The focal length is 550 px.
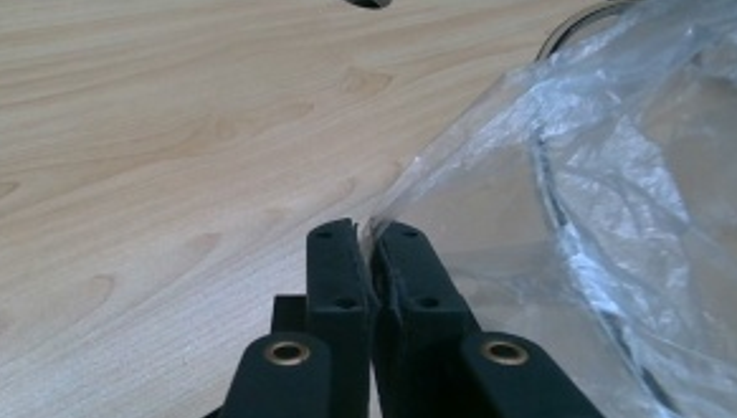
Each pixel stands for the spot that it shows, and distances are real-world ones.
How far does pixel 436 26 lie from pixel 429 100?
0.293 ft

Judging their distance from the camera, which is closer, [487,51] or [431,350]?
[431,350]

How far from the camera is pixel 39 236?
21.9cm

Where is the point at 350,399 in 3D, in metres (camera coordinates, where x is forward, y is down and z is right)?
(0.079, 0.028, -0.003)

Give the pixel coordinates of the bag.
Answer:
(629, 160)

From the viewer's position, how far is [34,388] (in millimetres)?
184

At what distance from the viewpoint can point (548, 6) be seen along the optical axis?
0.50 m

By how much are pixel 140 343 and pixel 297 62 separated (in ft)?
0.67

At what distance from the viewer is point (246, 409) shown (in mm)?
59

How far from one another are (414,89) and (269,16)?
0.11 metres

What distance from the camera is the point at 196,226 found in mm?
249

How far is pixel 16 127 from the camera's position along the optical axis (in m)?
0.25

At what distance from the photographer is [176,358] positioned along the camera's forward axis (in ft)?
0.69

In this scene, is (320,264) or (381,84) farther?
(381,84)

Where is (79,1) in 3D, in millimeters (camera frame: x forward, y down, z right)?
(316, -124, -172)

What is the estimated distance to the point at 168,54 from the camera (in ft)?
1.02

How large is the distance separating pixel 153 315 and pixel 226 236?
2.03 inches

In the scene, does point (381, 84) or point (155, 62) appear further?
point (381, 84)
